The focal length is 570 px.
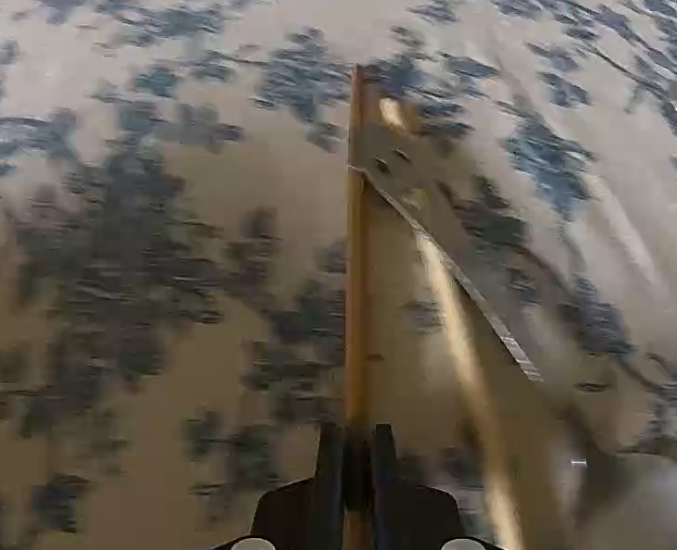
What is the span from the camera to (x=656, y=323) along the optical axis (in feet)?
0.47

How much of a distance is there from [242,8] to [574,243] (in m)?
0.15

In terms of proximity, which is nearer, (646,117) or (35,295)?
(35,295)

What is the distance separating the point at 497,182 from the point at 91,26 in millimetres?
176

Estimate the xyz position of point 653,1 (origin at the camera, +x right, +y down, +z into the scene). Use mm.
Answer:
(152, -136, 224)

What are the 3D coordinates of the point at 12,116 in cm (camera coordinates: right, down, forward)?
(-12.3, -6.1, 18.4)

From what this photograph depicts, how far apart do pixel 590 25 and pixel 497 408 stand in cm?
17.3

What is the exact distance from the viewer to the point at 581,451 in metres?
0.13

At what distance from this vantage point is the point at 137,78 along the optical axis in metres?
0.19

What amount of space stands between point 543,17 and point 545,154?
0.08 meters

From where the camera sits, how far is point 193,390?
13.7 centimetres

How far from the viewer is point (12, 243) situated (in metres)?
0.16

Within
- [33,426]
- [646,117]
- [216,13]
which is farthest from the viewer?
[216,13]

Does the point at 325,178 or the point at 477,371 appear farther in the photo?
the point at 325,178

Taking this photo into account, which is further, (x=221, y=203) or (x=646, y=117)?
(x=646, y=117)

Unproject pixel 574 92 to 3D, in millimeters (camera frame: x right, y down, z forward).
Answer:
(86, -68, 188)

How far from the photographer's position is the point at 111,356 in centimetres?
14.1

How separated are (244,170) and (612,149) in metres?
0.12

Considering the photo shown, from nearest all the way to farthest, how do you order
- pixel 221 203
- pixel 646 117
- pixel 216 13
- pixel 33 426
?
pixel 33 426
pixel 221 203
pixel 646 117
pixel 216 13

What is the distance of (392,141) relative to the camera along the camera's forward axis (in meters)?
0.17

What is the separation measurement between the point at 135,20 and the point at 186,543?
0.643 ft

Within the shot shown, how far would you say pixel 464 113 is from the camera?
181 mm

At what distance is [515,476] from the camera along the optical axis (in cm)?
12.6
